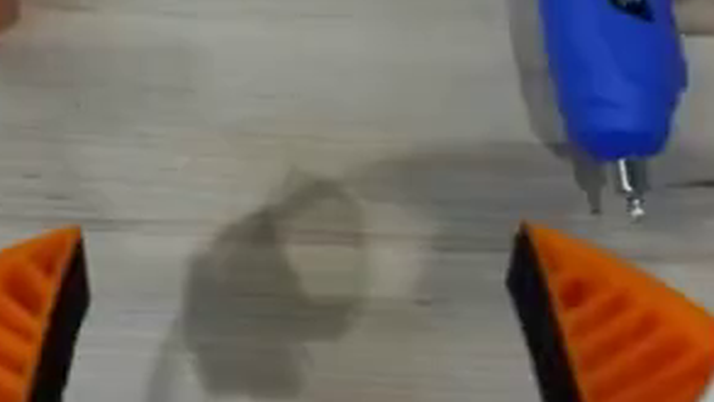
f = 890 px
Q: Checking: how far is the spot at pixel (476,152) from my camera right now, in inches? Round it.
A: approximately 14 in
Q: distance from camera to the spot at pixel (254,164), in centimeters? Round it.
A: approximately 36 cm
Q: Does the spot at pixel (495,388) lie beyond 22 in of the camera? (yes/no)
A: no
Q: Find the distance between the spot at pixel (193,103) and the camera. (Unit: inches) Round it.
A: approximately 14 in
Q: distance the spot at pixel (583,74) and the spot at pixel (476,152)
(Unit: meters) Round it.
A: approximately 0.06 m
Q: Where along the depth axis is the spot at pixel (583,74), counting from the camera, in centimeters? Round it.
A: approximately 33 cm
